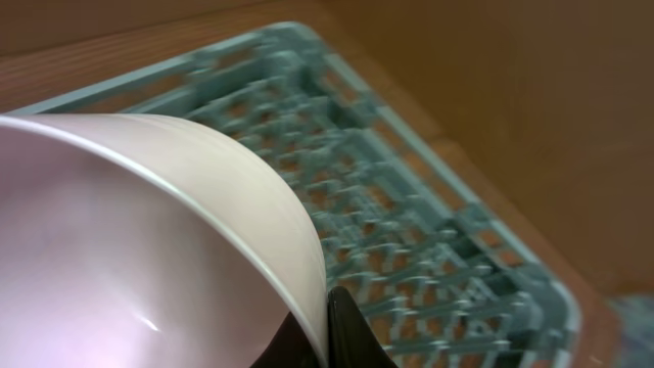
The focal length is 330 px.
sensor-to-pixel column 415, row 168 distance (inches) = 16.1
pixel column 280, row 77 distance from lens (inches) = 17.6
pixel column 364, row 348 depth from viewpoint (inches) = 2.4
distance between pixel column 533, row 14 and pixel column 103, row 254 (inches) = 20.1
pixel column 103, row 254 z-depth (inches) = 5.3
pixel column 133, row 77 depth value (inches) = 11.9
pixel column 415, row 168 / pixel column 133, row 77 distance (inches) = 12.5
